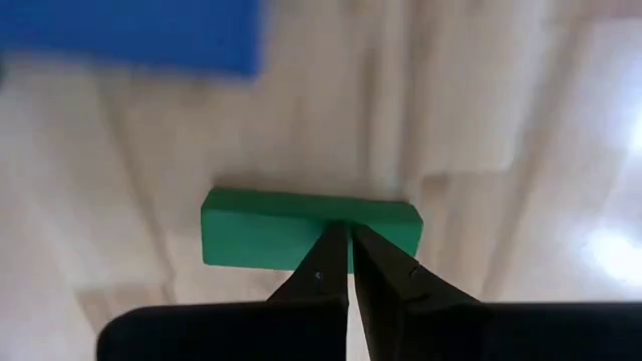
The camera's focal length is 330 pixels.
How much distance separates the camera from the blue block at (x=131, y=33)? 6.7cm
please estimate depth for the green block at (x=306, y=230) 10.0cm
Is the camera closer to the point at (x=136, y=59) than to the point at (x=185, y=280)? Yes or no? yes
